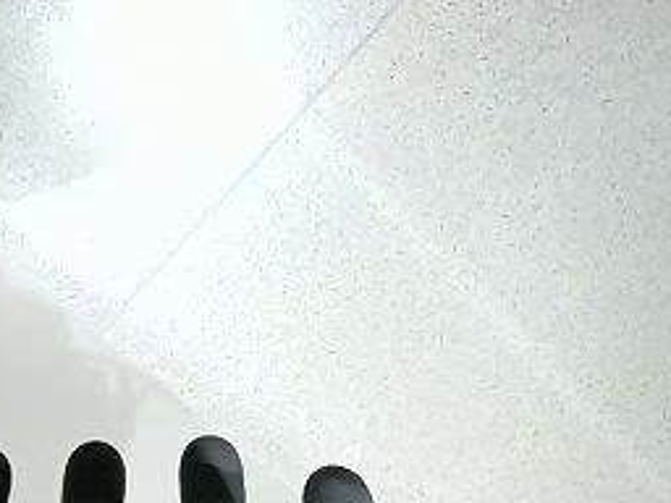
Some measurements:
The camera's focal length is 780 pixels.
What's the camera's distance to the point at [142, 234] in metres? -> 0.570 m
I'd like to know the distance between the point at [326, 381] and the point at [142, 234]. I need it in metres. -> 0.193 m
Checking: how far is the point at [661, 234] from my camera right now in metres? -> 0.711 m
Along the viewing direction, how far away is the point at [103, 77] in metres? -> 0.541 m
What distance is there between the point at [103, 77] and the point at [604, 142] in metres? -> 0.377 m
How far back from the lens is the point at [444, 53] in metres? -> 0.619 m
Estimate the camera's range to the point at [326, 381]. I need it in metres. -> 0.643 m
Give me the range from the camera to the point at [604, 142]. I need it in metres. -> 0.677 m
